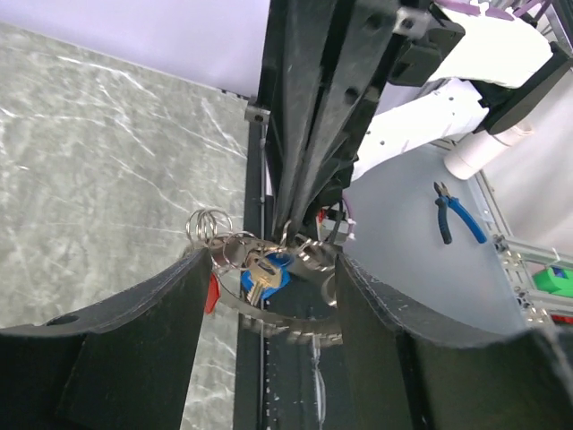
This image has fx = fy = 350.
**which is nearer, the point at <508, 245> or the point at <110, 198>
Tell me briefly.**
That's the point at <110, 198>.

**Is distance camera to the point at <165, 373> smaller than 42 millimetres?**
no

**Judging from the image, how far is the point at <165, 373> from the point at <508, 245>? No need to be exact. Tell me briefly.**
The distance is about 780 millimetres.

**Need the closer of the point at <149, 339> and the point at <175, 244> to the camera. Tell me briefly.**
It's the point at <149, 339>.

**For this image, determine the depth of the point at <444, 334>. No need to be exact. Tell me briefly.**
67 millimetres.

